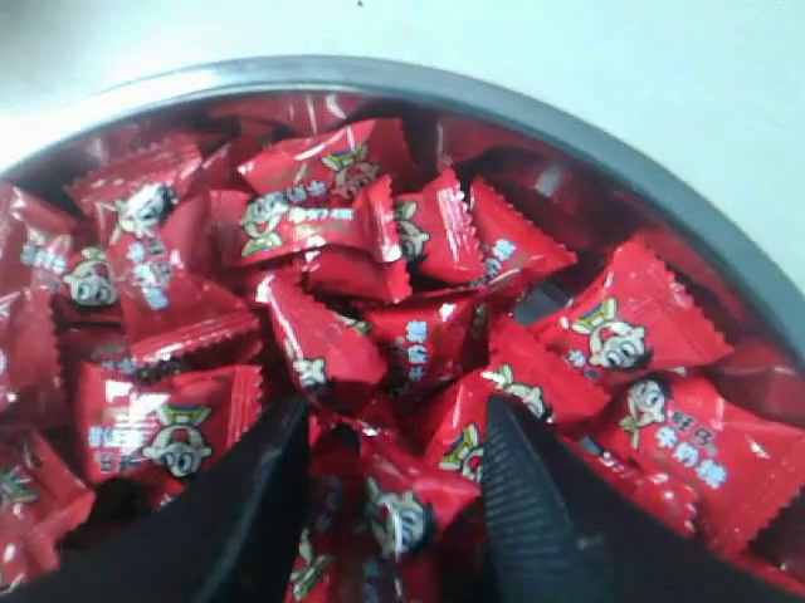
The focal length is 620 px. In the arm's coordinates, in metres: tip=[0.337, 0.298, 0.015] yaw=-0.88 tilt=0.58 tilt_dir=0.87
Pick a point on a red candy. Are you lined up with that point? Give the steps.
Red candy: at (633, 325)
Going straight down, the gripper lands at: (398, 438)
Offset right in the picture ≈ 0.048 m
Offset up in the picture ≈ 0.023 m
Picture right, in the arm's axes = (cos(yaw), sin(yaw)) = (cos(-0.88), sin(-0.88)) = (0.637, -0.771)
Picture up, in the arm's axes = (-sin(yaw), cos(yaw)) = (0.771, 0.637)
Move = offset right × picture right + offset up × picture up = 0.048 × (0.637, -0.771) + 0.023 × (0.771, 0.637) = (0.048, -0.022) m
Target = tip + move = (0.337, 0.298) + (0.048, -0.022) = (0.385, 0.276) m
Length of the move = √(0.048² + (-0.022)²) = 0.053 m
Lined up (within 0.02 m)? 0.053 ≥ 0.02, so no
